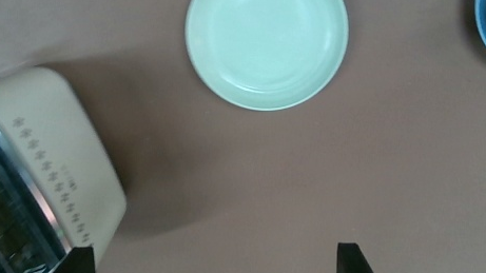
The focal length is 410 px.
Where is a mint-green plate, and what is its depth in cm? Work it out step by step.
Location: (268, 28)
Opposite edges: (186, 30), (347, 30)
Span in pixels = 347 - 186 = 161 px
Physical span ≈ 20.1 cm
Depth = focal length · physical span / span in pixels = 410 · 20.1 / 161 = 51.2 cm
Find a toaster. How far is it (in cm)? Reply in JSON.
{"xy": [13, 183], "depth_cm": 39.0}
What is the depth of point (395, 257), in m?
0.629
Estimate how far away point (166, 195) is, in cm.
59.7
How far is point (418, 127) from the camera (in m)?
0.568
